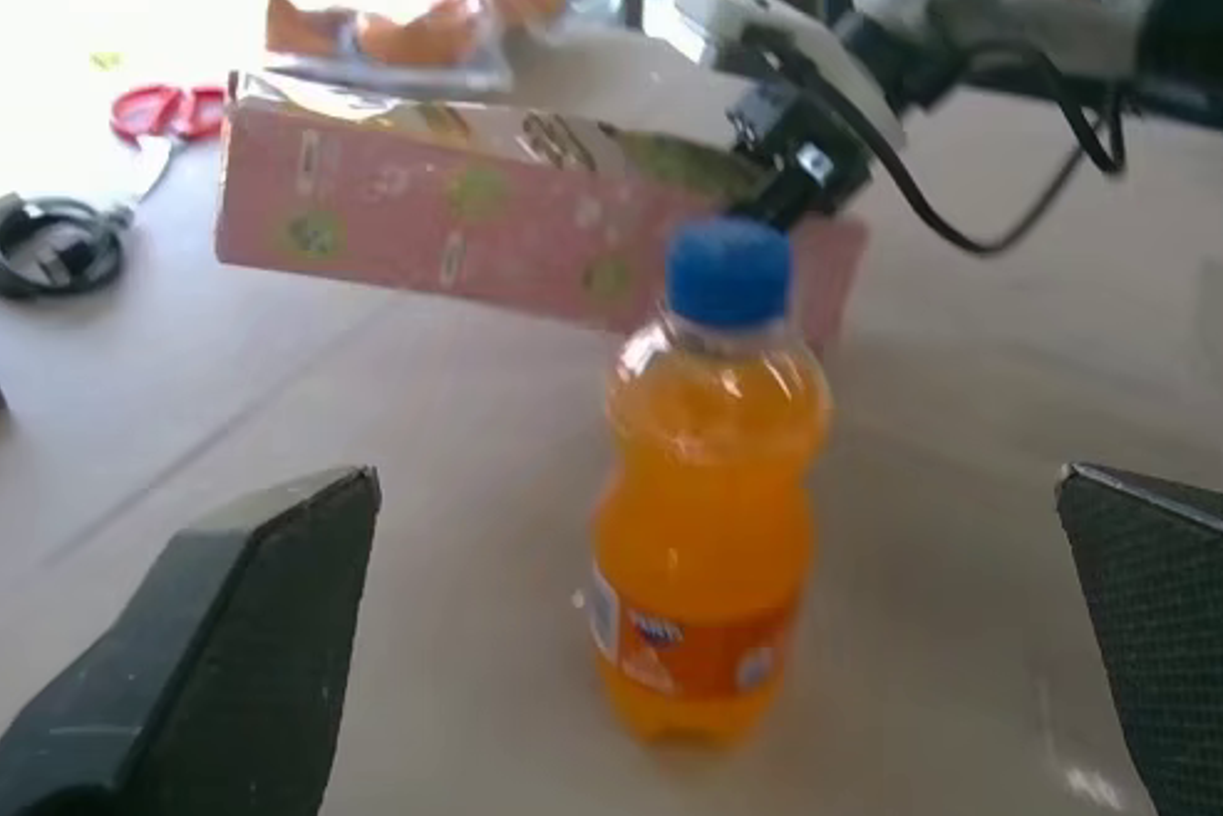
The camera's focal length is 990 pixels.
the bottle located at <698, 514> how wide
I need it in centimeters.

approx. 4.8 centimeters

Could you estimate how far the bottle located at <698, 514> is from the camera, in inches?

approx. 8.8 inches

